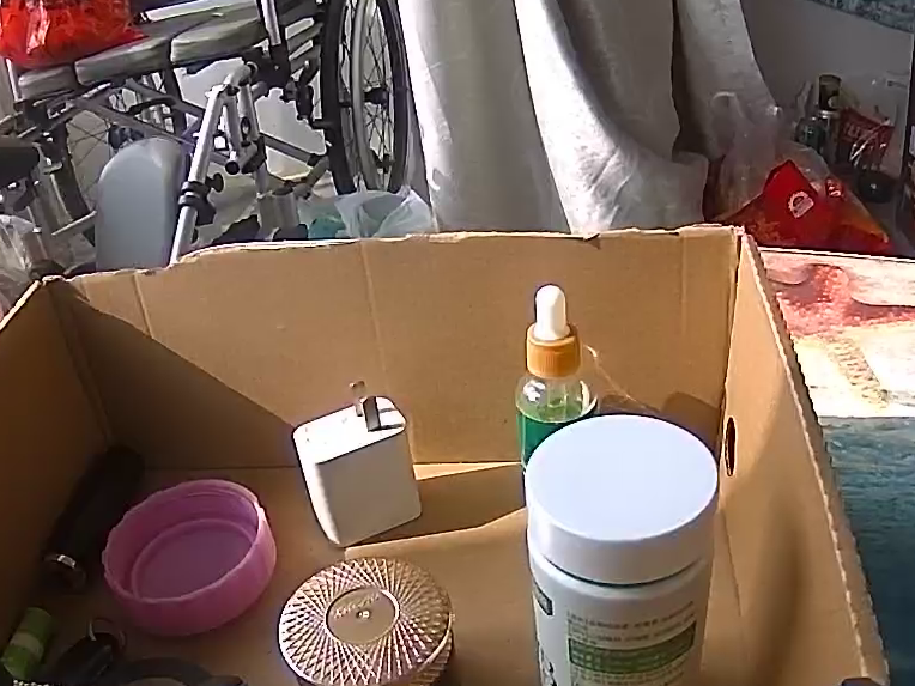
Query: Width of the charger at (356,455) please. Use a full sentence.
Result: The span of the charger at (356,455) from edge to edge is 1.8 inches.
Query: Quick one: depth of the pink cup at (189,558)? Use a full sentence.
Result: From where the picture was taken, the pink cup at (189,558) is about 14.6 inches away.
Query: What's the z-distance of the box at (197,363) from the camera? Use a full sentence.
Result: Looking through the camera, the box at (197,363) is about 15.5 inches away.
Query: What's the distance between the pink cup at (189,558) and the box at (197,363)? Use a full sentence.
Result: The pink cup at (189,558) and the box at (197,363) are 3.6 inches apart.
